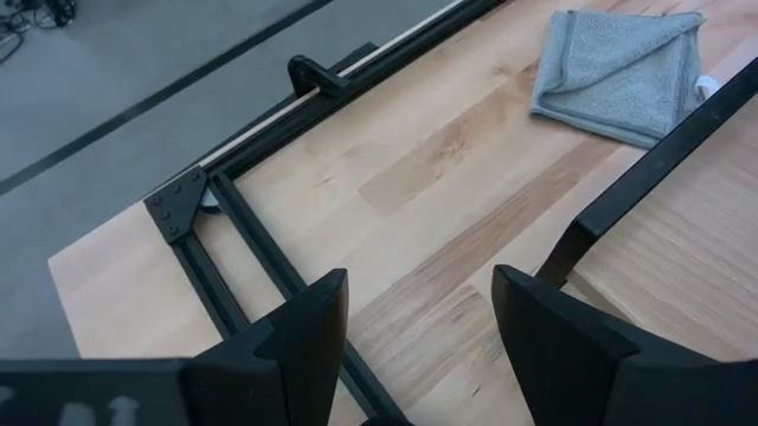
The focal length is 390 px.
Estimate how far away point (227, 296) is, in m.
0.32
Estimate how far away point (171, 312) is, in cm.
32.9
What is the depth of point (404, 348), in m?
0.30
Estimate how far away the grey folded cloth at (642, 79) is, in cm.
37.2
